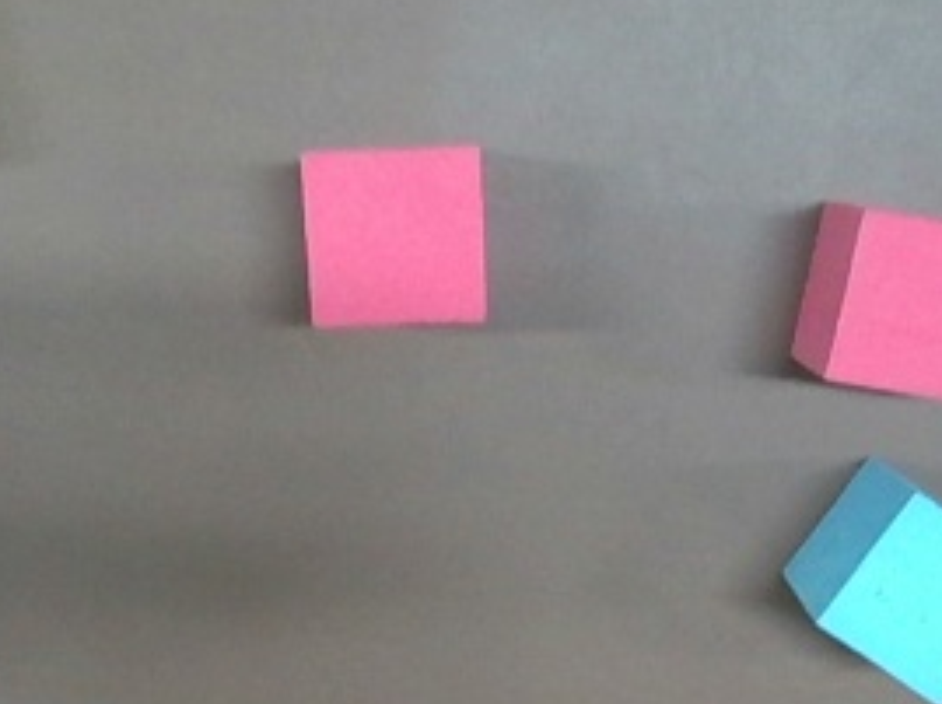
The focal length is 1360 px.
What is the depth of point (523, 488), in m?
0.535
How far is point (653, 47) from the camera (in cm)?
49.4
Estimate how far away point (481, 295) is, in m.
0.461
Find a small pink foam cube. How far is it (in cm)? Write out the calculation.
Location: (915, 292)
Edge pixels: (898, 390), (926, 217)
Apparent size = sqrt((926 - 898)**2 + (390 - 217)**2) = 175 px
True size ~ 5.8 cm
Depth = focal length * true size / apparent size = 1360 * 5.8 / 175 = 45.1 cm
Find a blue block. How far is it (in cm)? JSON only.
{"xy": [898, 579], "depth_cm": 47.3}
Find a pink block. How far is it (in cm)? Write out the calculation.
Location: (393, 218)
Edge pixels: (307, 239), (485, 235)
Apparent size = sqrt((485 - 307)**2 + (239 - 235)**2) = 178 px
True size ~ 6.0 cm
Depth = focal length * true size / apparent size = 1360 * 6.0 / 178 = 45.8 cm
